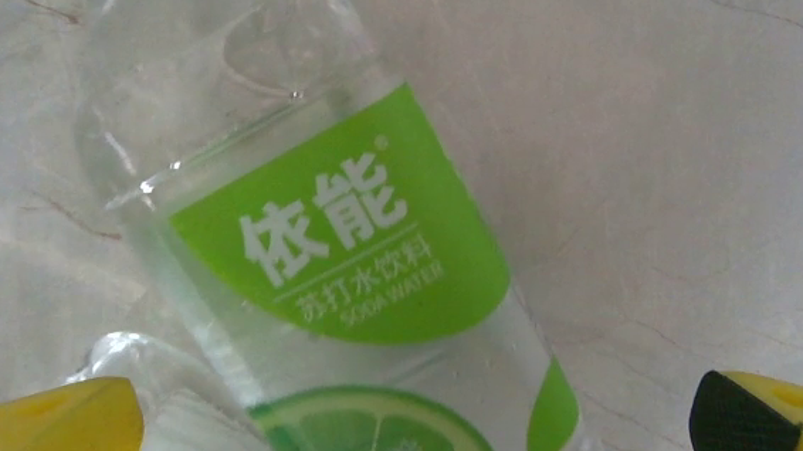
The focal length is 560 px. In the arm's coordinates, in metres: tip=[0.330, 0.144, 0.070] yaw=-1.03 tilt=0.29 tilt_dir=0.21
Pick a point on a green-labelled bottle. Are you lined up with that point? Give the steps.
Green-labelled bottle: at (344, 236)
Spot straight below the gripper: (415, 401)
Error right in the image ≈ -0.010 m
Error up in the image ≈ 0.030 m
Image right, in the arm's axes = (cos(yaw), sin(yaw)) = (cos(-1.03), sin(-1.03)) = (0.515, -0.857)
Image up, in the arm's axes = (-sin(yaw), cos(yaw)) = (0.857, 0.515)
Move = error right · image right + error up · image up = -0.010 · (0.515, -0.857) + 0.030 · (0.857, 0.515) = (0.021, 0.024) m
Target = tip + move = (0.330, 0.144) + (0.021, 0.024) = (0.351, 0.168) m
Length of the move = √(0.021² + 0.024²) = 0.032 m
Lined up (within 0.02 m)? 0.032 ≥ 0.02, so no
